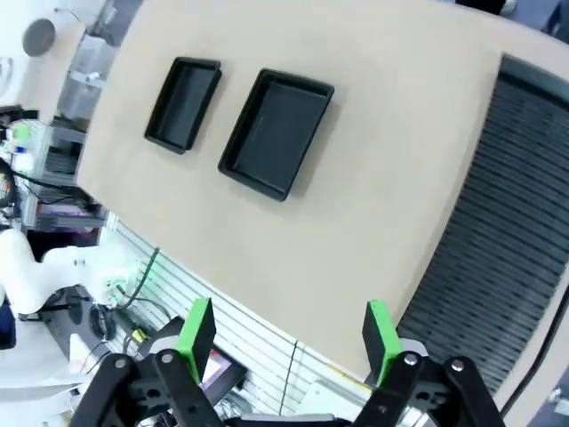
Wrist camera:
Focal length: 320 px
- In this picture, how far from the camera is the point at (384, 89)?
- 0.424 m, roughly.
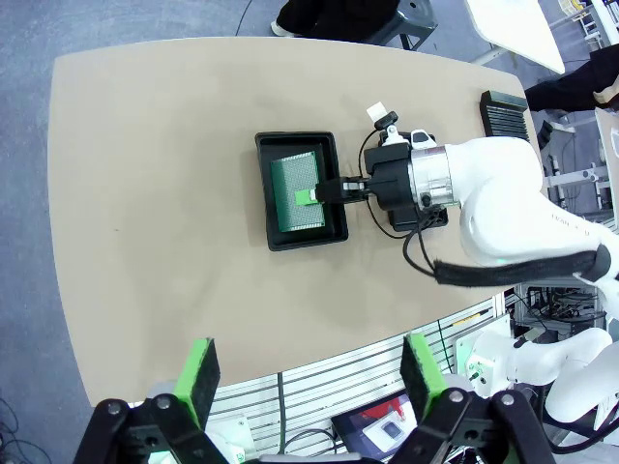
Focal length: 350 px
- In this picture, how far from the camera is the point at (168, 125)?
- 0.510 m, roughly.
